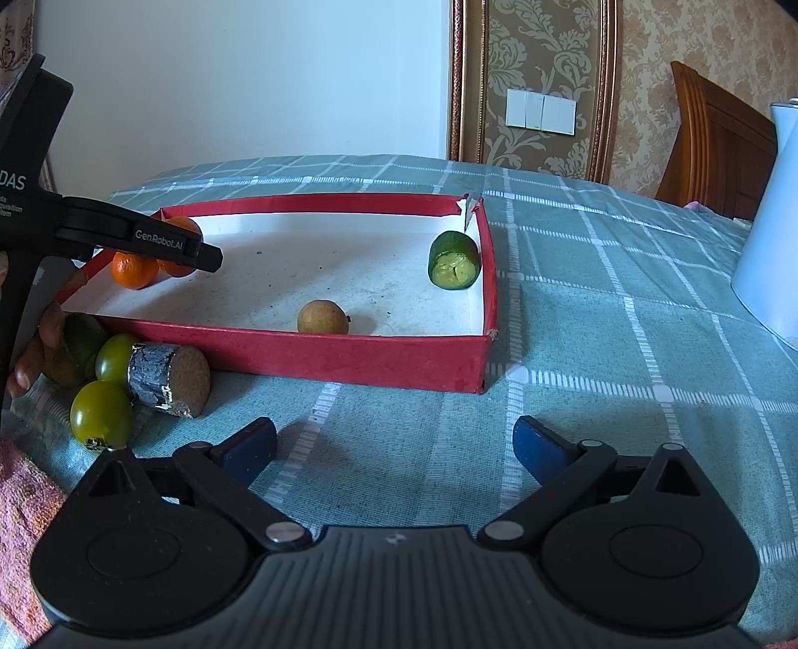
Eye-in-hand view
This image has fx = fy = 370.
Q1. teleop here, will the cut green fruit at pixel (453, 269) fit between the pads at 1 cm open? True or false?
A1. false

Q2. nearer the camera? the cut green fruit at pixel (453, 269) or the tray
A2. the cut green fruit

Q3. Range to the small brown fruit at pixel (319, 316)?
A3. 18.3 cm

